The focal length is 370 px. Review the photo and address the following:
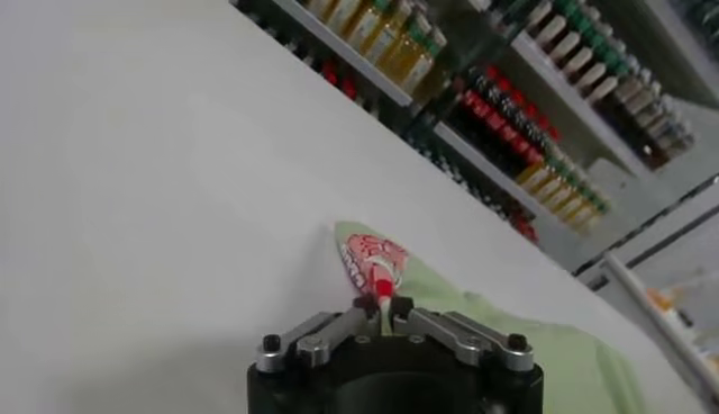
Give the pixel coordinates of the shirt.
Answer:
[548, 351]

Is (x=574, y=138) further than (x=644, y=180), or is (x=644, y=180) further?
(x=574, y=138)

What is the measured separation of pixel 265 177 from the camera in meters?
0.271

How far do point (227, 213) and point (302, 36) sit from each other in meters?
1.298

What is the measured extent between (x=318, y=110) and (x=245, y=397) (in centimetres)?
32.8

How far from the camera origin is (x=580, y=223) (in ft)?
5.010

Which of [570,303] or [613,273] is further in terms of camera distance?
[613,273]

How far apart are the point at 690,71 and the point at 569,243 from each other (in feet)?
2.463

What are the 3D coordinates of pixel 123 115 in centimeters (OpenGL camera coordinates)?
(-14.0, 5.8, -21.8)

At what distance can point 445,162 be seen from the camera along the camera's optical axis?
4.837 ft

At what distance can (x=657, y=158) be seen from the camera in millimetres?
1422

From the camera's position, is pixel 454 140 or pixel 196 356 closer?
pixel 196 356

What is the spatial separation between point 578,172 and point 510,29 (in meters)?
0.671

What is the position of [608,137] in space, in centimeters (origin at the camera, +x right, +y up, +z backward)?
(88.9, 26.8, -131.3)

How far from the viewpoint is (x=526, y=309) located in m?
0.434

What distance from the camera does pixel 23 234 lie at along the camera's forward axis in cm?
14.2

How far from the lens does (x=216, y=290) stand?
18.1 centimetres

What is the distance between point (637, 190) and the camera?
1.493 meters
